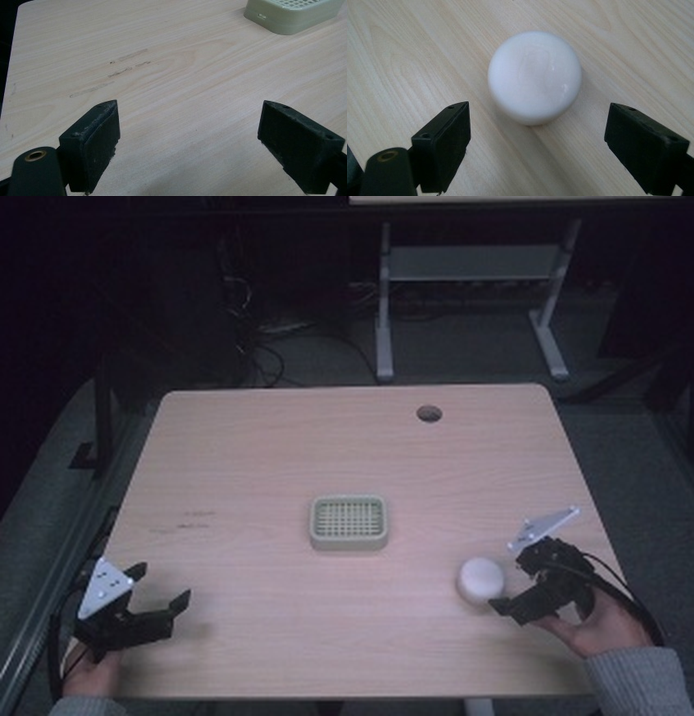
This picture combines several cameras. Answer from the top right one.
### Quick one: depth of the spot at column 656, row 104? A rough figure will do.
15 centimetres.

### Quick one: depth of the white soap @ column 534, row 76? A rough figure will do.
12 centimetres.

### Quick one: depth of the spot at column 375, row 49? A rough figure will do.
16 centimetres.

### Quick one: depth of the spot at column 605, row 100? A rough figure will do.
15 centimetres.

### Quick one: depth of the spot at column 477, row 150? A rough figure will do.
14 centimetres.

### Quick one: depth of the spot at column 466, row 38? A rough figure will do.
16 centimetres.

